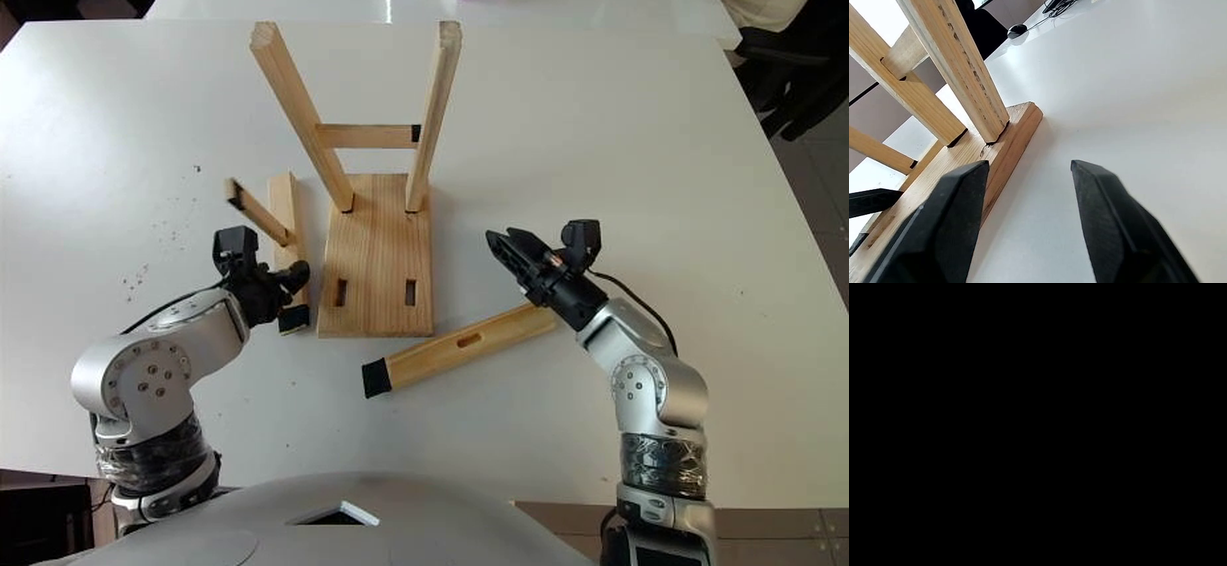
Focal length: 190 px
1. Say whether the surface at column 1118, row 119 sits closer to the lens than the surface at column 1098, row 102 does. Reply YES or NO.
YES
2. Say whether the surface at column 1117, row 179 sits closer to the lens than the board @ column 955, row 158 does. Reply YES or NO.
YES
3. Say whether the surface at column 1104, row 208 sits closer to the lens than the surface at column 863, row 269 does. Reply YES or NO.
YES
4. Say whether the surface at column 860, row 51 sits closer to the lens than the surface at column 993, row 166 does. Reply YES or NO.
NO
